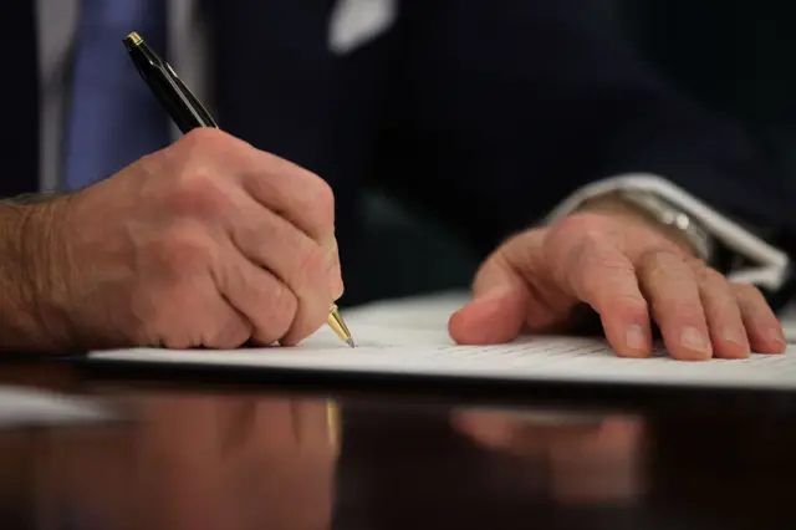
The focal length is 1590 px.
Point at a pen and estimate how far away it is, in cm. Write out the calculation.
Location: (190, 121)
Endpoints: (131, 34), (352, 345)
Apparent size = sqrt((352 - 131)^2 + (345 - 34)^2) = 382 px
Physical size: about 13.0 cm
Depth = focal length * physical size / apparent size = 1590 * 13.0 / 382 = 54.1 cm
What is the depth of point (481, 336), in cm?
54.5
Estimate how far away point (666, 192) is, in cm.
70.4
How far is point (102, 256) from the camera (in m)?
0.505
